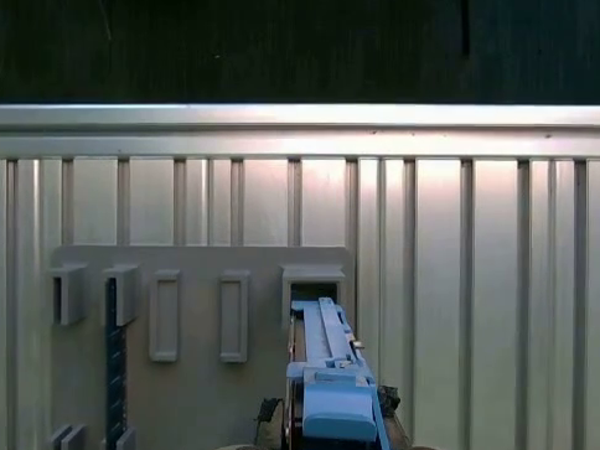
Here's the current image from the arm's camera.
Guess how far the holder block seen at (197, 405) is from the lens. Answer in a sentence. The camera sees the holder block seen at (197, 405) at a depth of 334 millimeters.
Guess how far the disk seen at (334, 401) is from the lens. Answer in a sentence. The camera sees the disk seen at (334, 401) at a depth of 126 millimeters.
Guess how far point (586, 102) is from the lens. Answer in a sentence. The camera sees point (586, 102) at a depth of 1152 millimeters.
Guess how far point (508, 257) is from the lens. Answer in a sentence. The camera sees point (508, 257) at a depth of 340 millimeters.
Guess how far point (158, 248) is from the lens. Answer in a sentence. The camera sees point (158, 248) at a depth of 331 millimeters.
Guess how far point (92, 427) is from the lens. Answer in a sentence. The camera sees point (92, 427) at a depth of 335 millimeters.
